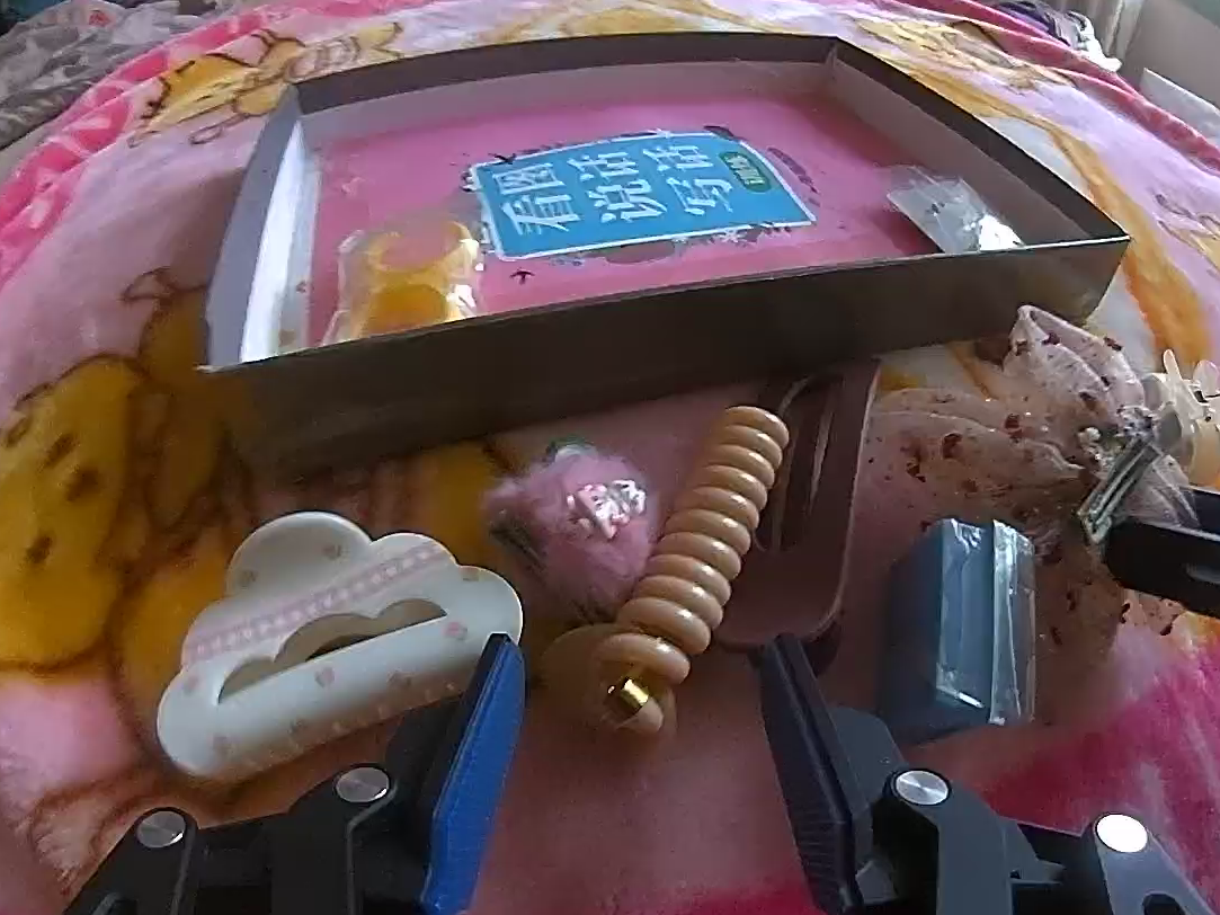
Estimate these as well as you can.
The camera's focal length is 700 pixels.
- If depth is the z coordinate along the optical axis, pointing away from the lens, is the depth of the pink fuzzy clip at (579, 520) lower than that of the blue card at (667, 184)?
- yes
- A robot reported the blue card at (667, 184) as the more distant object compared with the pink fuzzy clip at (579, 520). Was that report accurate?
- yes
